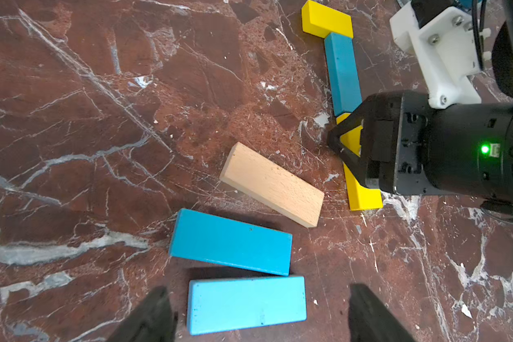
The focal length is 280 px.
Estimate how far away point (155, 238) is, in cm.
19.2
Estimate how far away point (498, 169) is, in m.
0.151
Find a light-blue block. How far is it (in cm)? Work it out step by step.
Location: (251, 302)
Edge pixels: (188, 308), (306, 302)
Span in pixels = √((306 − 188)² + (308 − 302)²) = 118 px
Physical span ≈ 8.7 cm
Depth = focal length × physical span ÷ span in pixels = 280 × 8.7 ÷ 118 = 20.6 cm
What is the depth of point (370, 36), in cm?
35.9
